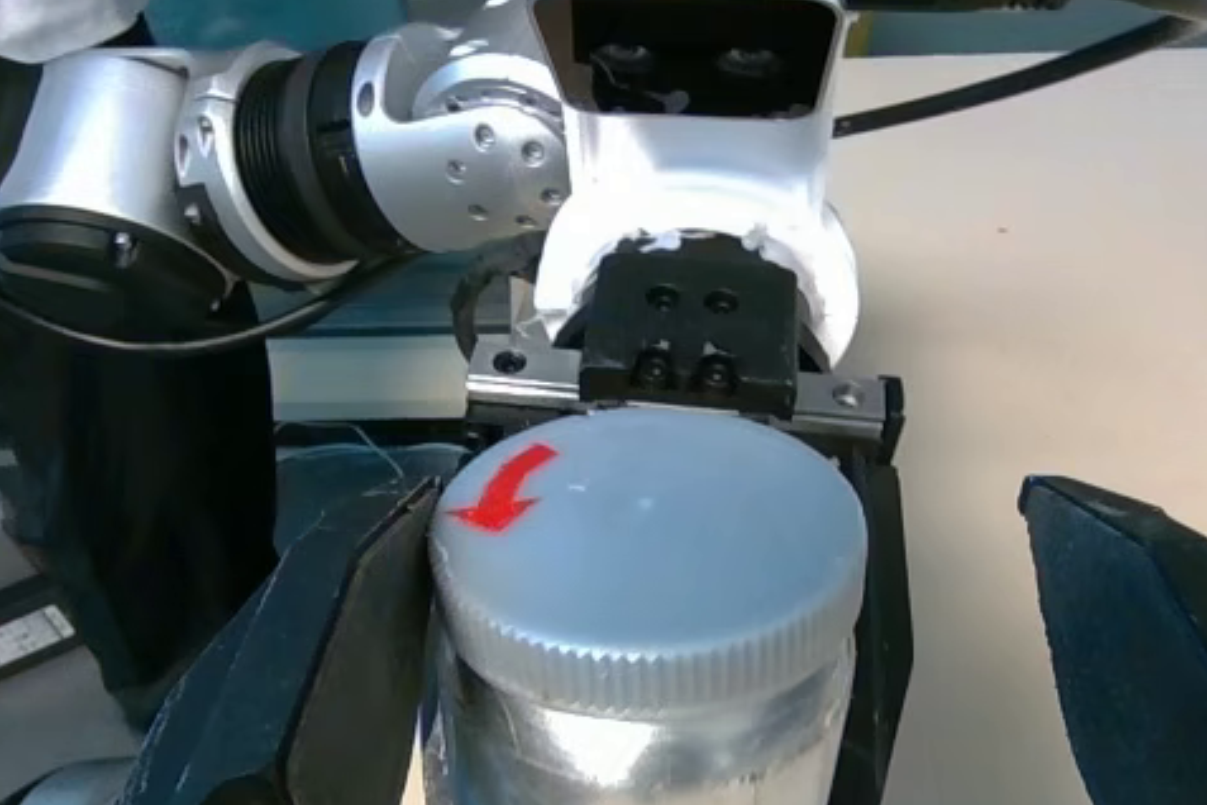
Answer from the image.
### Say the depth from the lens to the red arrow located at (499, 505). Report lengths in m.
It's 0.118 m away.

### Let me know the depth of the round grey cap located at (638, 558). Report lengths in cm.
10.9 cm, roughly.

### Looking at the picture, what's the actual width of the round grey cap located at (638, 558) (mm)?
Probably around 48 mm.

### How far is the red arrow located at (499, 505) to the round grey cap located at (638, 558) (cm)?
Best guess: 2.0 cm.

